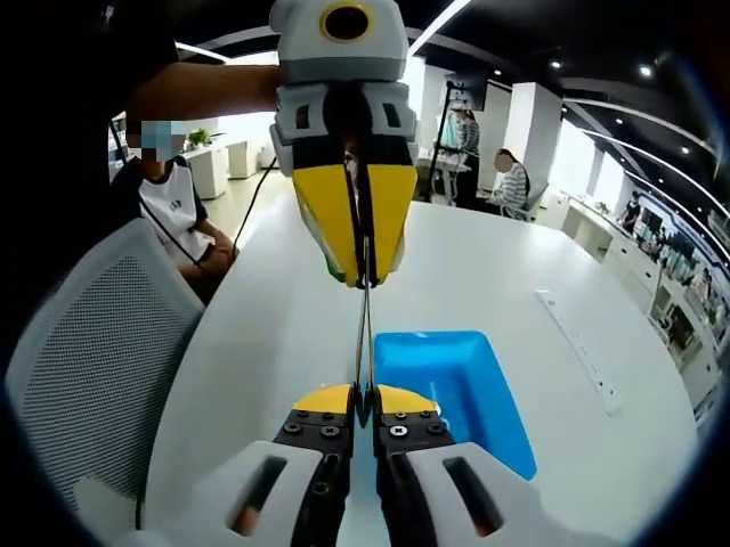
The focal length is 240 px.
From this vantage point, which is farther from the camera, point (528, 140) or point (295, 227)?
point (528, 140)

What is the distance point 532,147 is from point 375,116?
4.310m

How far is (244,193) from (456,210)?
304.4 centimetres

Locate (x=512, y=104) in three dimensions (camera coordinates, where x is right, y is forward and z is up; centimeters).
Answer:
(254.9, 278.9, 305.4)

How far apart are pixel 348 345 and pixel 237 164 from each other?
405.7 centimetres

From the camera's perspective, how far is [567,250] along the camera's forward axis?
643 mm

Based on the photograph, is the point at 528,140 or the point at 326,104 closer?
the point at 326,104

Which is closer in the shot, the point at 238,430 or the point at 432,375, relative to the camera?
the point at 238,430

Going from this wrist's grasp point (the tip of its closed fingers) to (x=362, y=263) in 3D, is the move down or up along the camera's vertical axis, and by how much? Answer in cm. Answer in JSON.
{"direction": "up", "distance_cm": 6.7}

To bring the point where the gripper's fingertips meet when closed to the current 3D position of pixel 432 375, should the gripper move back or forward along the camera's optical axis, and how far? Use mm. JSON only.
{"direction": "forward", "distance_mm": 116}

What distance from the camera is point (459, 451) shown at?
53 millimetres

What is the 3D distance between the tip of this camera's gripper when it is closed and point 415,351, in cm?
11.8

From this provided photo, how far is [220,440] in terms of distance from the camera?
0.152 metres

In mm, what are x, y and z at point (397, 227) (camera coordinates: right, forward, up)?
(11, 86, 19)

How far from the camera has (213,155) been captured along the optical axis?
2.359m

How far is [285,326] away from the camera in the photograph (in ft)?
0.913

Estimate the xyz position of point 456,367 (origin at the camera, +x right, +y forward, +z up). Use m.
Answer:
(0.102, 0.247, -0.101)

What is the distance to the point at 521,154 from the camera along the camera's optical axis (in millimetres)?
2926

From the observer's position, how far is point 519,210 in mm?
1790

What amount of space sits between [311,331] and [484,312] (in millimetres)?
254

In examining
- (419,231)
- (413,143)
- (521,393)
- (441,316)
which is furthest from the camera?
(419,231)

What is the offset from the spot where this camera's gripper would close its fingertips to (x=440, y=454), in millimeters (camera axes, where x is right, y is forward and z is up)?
(17, -72, 11)

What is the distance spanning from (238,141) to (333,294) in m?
3.919

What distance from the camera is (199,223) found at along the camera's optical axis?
0.697m

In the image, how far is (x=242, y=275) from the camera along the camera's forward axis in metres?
0.346

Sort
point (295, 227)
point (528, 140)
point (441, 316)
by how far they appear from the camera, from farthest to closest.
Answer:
point (528, 140), point (295, 227), point (441, 316)

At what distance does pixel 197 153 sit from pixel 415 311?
10.855 feet
